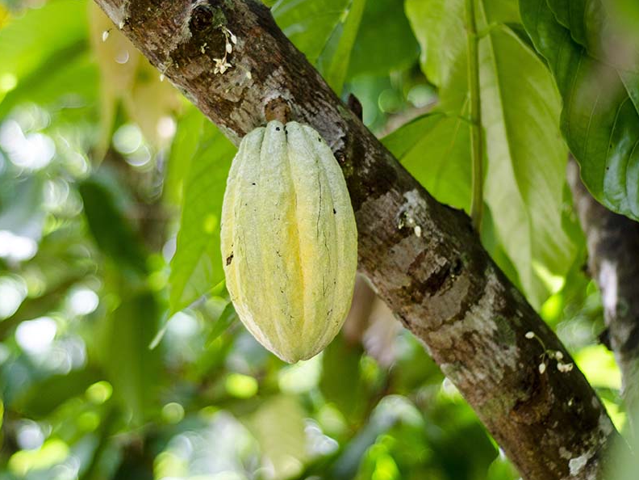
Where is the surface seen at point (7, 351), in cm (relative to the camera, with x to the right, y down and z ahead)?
(-96, 34, 261)

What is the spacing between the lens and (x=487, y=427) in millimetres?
884

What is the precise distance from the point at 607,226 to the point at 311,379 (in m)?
2.24

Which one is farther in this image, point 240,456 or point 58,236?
point 240,456

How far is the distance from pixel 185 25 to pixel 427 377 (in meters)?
1.37

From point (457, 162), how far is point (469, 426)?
109cm

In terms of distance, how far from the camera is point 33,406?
2.07 m

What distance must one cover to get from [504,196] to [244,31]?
0.54 meters

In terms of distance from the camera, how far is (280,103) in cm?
79

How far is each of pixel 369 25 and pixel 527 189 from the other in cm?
36

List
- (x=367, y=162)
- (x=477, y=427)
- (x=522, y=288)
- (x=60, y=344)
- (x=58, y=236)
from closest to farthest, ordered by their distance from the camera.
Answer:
1. (x=367, y=162)
2. (x=522, y=288)
3. (x=477, y=427)
4. (x=58, y=236)
5. (x=60, y=344)

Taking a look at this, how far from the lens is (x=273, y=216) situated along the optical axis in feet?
2.38

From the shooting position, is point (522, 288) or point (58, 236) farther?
point (58, 236)

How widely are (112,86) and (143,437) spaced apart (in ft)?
3.93

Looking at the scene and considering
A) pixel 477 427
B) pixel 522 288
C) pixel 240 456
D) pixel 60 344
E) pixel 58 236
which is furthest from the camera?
pixel 240 456

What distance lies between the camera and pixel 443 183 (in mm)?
1129

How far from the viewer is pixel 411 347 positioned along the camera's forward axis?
7.38 feet

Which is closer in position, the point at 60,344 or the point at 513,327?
the point at 513,327

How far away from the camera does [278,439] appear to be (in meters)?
2.06

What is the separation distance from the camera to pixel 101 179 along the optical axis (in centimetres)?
170

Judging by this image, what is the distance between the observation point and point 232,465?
16.3 ft

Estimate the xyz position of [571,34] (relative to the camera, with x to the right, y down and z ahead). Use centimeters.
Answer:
(24, -19, 82)

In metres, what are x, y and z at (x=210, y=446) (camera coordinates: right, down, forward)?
(-0.61, 1.14, 4.77)
